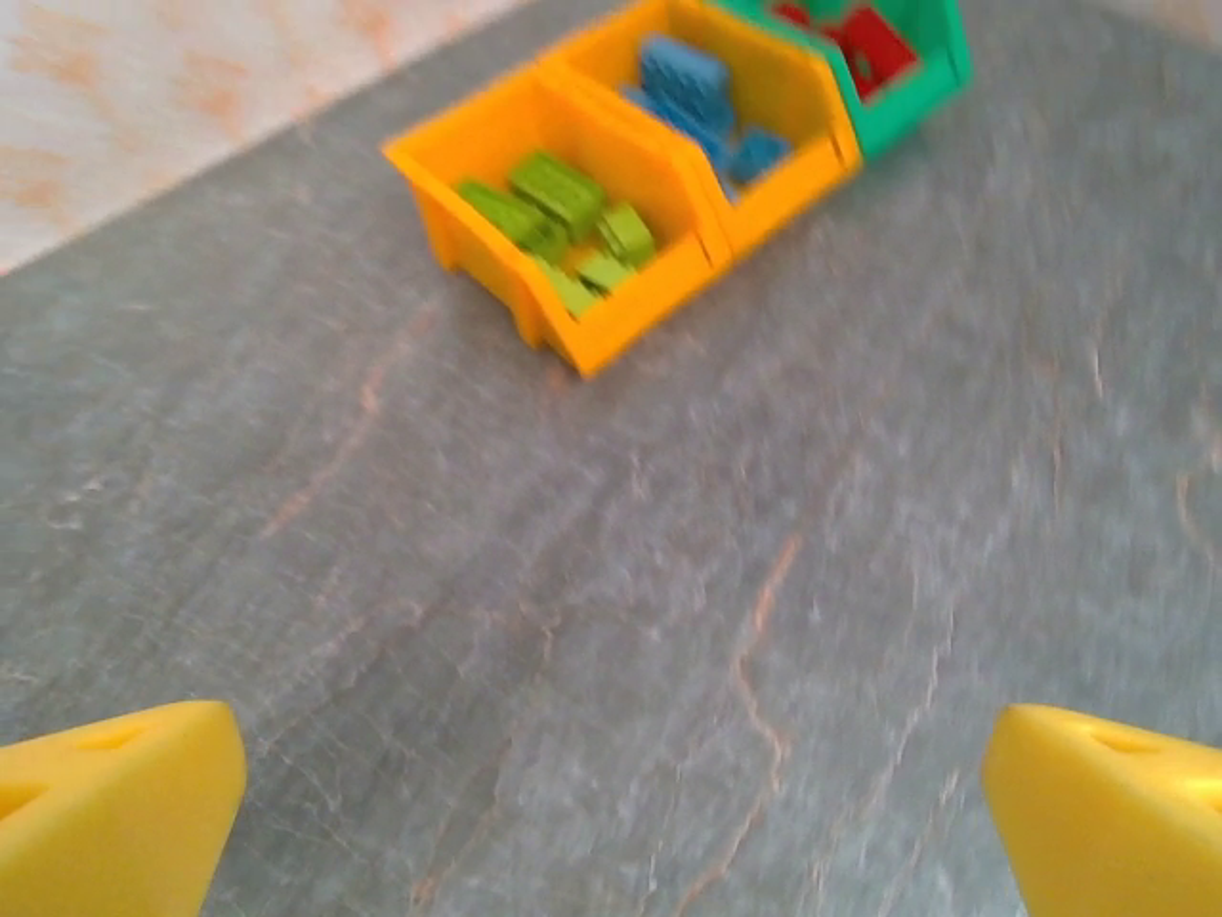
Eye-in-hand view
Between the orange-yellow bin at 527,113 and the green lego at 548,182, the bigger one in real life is the orange-yellow bin.
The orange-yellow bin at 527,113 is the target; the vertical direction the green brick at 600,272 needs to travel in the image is up.
